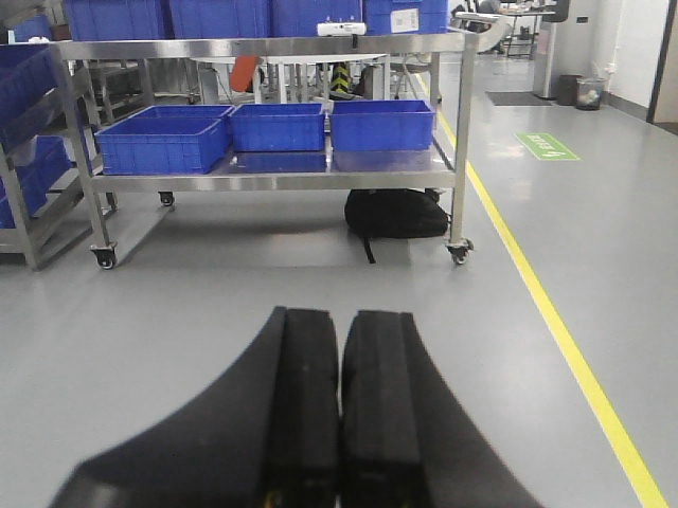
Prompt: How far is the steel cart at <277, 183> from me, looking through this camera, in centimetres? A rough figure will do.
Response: 216 cm.

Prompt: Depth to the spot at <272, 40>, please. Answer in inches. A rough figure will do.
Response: 75 in.

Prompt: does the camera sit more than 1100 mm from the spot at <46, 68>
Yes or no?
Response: Yes.

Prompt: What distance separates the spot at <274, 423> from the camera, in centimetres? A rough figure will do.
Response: 8 cm.

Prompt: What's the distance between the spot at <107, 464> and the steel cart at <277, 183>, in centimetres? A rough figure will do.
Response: 212 cm.

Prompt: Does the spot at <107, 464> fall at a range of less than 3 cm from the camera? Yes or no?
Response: No.

